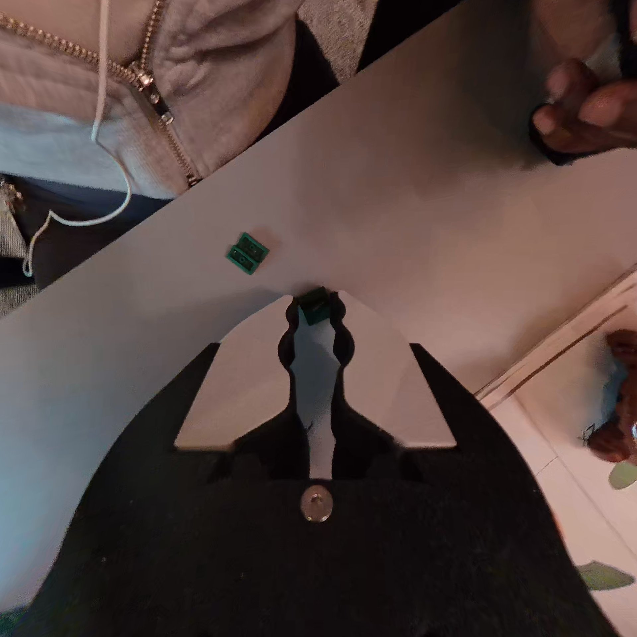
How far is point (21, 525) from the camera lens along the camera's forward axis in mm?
143

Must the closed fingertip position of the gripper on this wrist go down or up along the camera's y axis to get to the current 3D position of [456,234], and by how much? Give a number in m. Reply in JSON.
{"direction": "up", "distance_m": 0.036}

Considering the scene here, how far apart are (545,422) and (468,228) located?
0.388 feet

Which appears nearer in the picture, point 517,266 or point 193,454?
point 193,454

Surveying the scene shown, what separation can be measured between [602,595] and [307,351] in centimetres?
20.8

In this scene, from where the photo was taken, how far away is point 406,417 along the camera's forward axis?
69 millimetres

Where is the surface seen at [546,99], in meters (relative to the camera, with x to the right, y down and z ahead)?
(0.126, -0.121, 0.148)

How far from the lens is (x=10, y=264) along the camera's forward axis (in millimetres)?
318

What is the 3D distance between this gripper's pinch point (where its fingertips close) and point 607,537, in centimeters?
21.3

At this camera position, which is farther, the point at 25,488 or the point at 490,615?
the point at 25,488

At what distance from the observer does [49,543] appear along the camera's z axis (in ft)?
0.471

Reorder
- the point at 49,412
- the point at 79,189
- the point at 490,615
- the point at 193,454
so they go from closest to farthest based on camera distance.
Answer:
the point at 490,615, the point at 193,454, the point at 49,412, the point at 79,189

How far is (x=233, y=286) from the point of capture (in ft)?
0.475

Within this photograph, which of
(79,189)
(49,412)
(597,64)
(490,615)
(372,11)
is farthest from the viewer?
(372,11)

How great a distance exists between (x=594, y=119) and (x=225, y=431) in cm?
15.3

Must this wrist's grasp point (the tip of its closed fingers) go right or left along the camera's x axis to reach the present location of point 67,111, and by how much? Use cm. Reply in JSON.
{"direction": "left", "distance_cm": 11.2}

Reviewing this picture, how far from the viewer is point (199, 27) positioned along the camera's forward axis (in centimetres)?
12.9

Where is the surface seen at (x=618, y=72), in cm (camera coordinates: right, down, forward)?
(10.5, -8.6, 9.4)

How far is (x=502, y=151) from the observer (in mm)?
148

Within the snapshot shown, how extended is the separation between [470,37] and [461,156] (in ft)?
0.206

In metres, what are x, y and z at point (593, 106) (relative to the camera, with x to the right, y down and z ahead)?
(0.090, -0.069, 0.088)

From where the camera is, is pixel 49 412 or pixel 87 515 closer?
pixel 87 515

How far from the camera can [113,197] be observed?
0.711ft

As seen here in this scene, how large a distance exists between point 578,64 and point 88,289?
9.41 inches

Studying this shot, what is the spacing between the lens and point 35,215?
0.237 metres

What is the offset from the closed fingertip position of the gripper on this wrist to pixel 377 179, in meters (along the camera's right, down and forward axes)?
(0.034, -0.065, 0.003)

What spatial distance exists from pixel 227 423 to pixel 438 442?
5.2 centimetres
